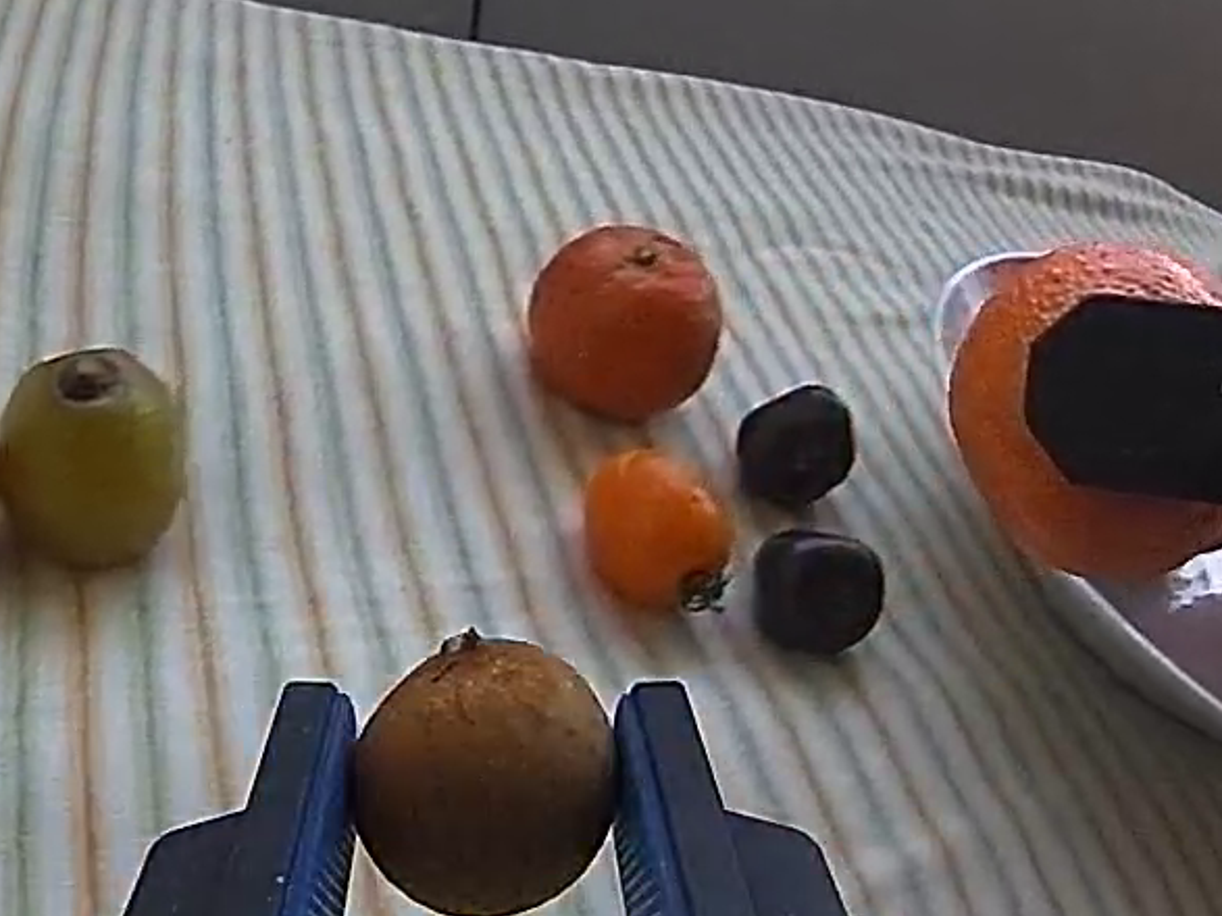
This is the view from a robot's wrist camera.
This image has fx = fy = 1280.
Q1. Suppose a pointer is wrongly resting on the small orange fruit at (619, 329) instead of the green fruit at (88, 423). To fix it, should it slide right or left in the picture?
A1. Left

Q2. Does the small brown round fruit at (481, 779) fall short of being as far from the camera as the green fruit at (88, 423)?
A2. Yes

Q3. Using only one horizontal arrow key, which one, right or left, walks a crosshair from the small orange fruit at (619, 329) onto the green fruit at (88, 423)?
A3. Left

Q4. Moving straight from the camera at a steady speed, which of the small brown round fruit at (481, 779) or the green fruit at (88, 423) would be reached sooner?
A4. The small brown round fruit

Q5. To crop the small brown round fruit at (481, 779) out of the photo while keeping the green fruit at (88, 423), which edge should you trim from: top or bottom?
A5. Bottom

